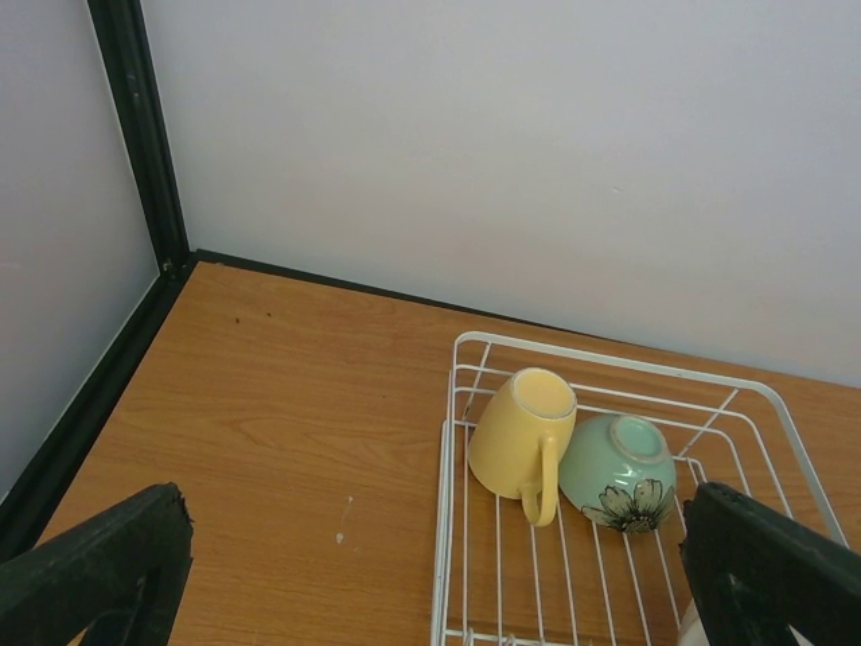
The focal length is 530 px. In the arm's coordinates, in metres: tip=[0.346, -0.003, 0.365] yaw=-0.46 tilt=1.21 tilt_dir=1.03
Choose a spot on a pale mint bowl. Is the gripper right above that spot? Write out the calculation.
Pale mint bowl: pixel (616, 470)
Where the gripper would land: below the image
Error right in the image: about 0.224 m
Error up in the image: about 0.191 m
Image right, in the arm's axes = (cos(yaw), sin(yaw)) = (cos(-0.46), sin(-0.46)) = (0.896, -0.444)
Image up, in the arm's axes = (-sin(yaw), cos(yaw)) = (0.444, 0.896)
Move = error right * image right + error up * image up = 0.224 * (0.896, -0.444) + 0.191 * (0.444, 0.896) = (0.286, 0.072) m
Goal = tip + move = (0.346, -0.003) + (0.286, 0.072) = (0.632, 0.069) m
Distance to move = sqrt(0.286^2 + 0.072^2) = 0.295 m
Lined up (within 0.02 m)? 0.295 >= 0.02, so no
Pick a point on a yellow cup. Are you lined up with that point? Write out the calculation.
Yellow cup: pixel (521, 436)
Where the gripper would land: below the image
Error right in the image: about 0.125 m
Error up in the image: about 0.193 m
Image right, in the arm's axes = (cos(yaw), sin(yaw)) = (cos(-0.46), sin(-0.46)) = (0.896, -0.444)
Image up, in the arm's axes = (-sin(yaw), cos(yaw)) = (0.444, 0.896)
Move = error right * image right + error up * image up = 0.125 * (0.896, -0.444) + 0.193 * (0.444, 0.896) = (0.198, 0.117) m
Goal = tip + move = (0.346, -0.003) + (0.198, 0.117) = (0.544, 0.114) m
Distance to move = sqrt(0.198^2 + 0.117^2) = 0.230 m
Lined up (within 0.02 m)? 0.230 >= 0.02, so no
